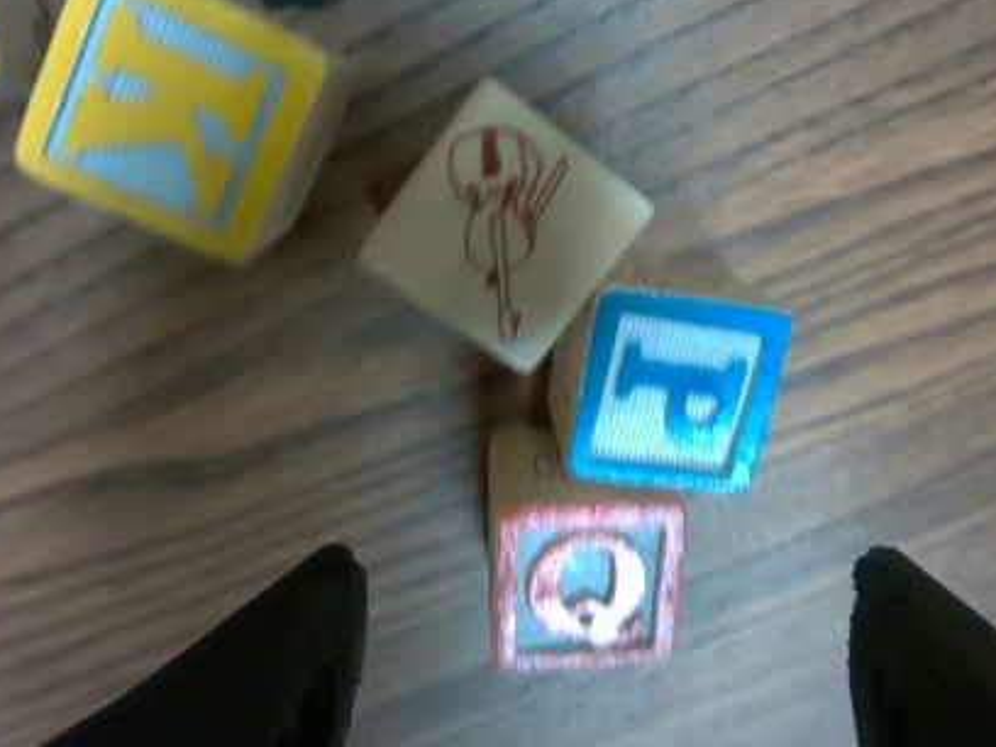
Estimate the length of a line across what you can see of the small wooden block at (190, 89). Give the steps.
True span ≈ 3.0 cm
Endpoints: (133, 219), (228, 3)
Span in the image = √((228 − 133)² + (219 − 3)²) = 236 px
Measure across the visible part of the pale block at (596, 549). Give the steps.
True span ≈ 3.0 cm
Endpoints: (491, 549), (682, 549)
Span in the image = 682 − 491 = 191 px
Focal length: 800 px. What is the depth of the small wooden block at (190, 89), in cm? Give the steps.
Depth = focal length × true span ÷ span in the image = 800 × 3.0 ÷ 236 = 10.2 cm
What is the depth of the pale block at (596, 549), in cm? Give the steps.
Depth = focal length × true span ÷ span in the image = 800 × 3.0 ÷ 191 = 12.6 cm
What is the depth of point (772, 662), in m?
0.171
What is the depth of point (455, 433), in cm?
14.6
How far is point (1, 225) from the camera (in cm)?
12.5
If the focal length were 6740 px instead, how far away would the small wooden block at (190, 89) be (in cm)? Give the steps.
Depth = focal length × true span ÷ span in the image = 6740 × 3.0 ÷ 236 = 85.7 cm
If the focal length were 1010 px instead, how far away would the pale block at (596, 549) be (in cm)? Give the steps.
Depth = focal length × true span ÷ span in the image = 1010 × 3.0 ÷ 191 = 15.9 cm
